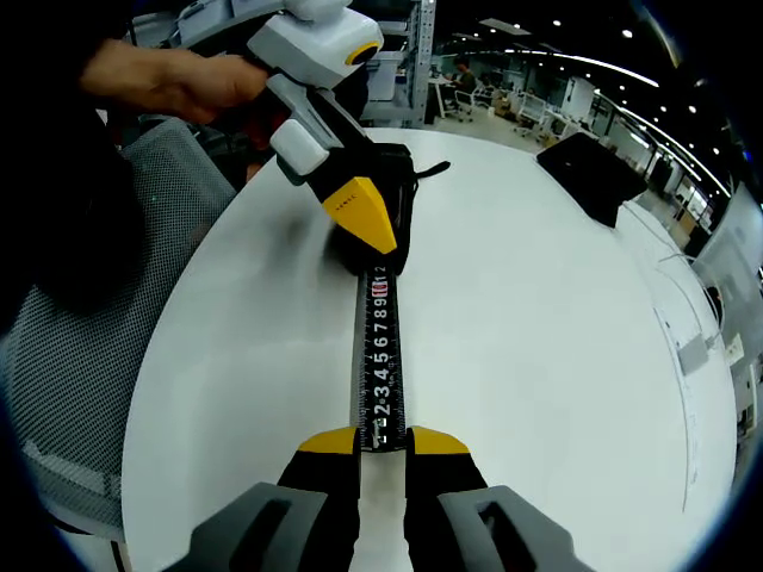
The black tape measure is at a depth of 5 in.
The estimated width of the black tape measure is 1 in.
